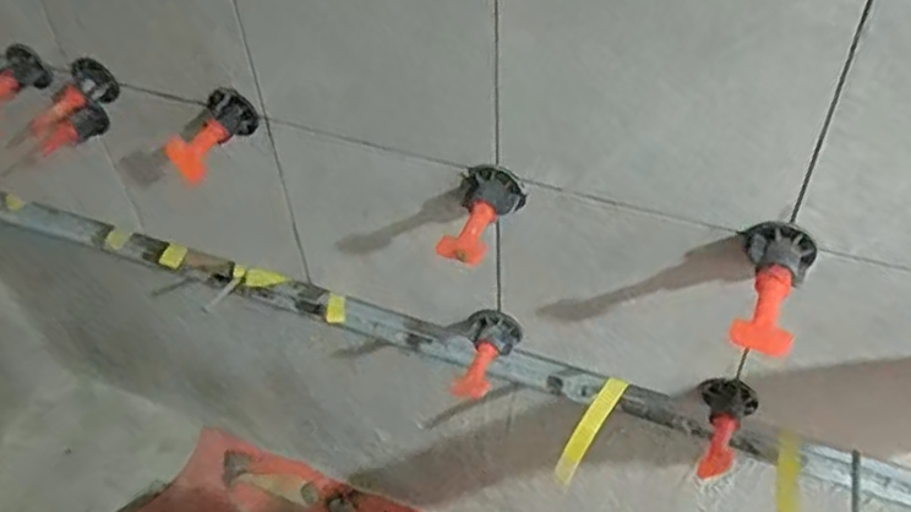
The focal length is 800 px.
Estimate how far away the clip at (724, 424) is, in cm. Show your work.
Edge pixels: (721, 377), (718, 476)
True size ≈ 5.8 cm
Size in pixels = sqrt((721 - 718)^2 + (476 - 377)^2) = 99 px
Distance from the camera = focal length * true size / size in pixels = 800 * 5.8 / 99 = 46.9 cm
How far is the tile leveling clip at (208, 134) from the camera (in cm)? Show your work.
Edge pixels: (173, 165), (247, 99)
True size ≈ 5.9 cm
Size in pixels = sqrt((247 - 173)^2 + (165 - 99)^2) = 99 px
Distance from the camera = focal length * true size / size in pixels = 800 * 5.9 / 99 = 47.7 cm
